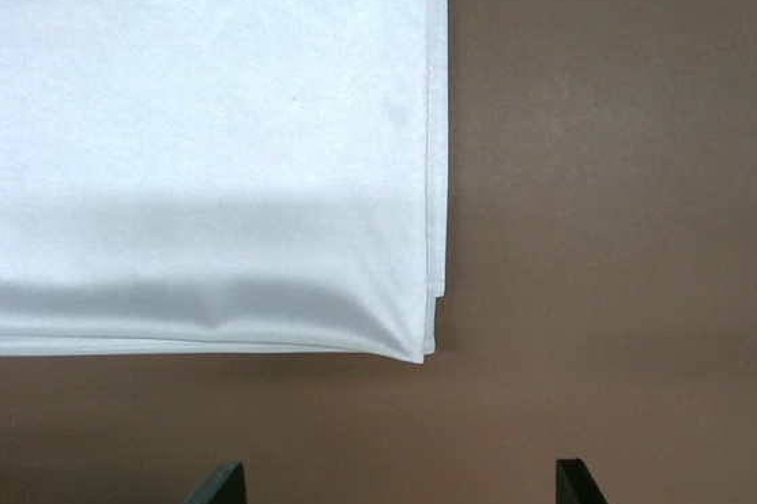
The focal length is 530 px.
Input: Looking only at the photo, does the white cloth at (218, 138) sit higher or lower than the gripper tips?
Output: Higher.
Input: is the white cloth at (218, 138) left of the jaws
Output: Yes.
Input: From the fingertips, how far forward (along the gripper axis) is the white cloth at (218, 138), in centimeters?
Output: ~16.8 centimeters.
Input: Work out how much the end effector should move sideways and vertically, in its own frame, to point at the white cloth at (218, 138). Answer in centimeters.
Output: 11.9 centimeters left; 12.4 centimeters up.
